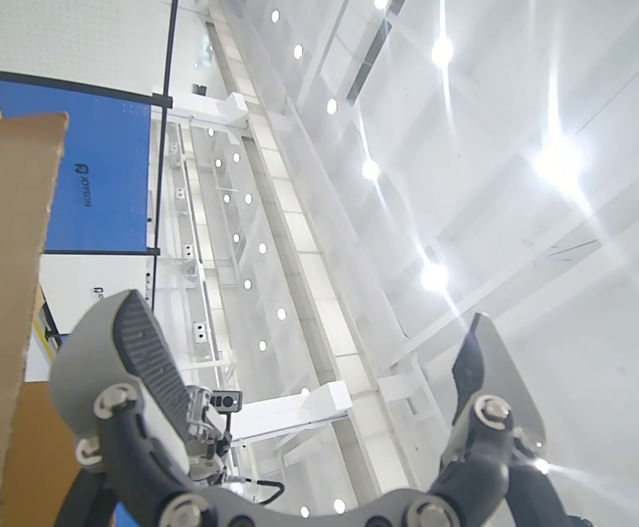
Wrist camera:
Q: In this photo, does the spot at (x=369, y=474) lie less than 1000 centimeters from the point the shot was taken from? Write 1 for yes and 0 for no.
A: 1
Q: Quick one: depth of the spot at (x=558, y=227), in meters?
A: 4.005 meters, roughly.
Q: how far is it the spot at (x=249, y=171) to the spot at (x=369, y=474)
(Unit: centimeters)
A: Straight line: 753.6 centimeters.
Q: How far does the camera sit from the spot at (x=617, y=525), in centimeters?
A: I'd estimate 315.1 centimeters.
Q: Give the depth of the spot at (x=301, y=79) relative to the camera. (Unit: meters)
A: Close to 7.880 meters.
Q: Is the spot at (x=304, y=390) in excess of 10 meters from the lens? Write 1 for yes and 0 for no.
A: 0
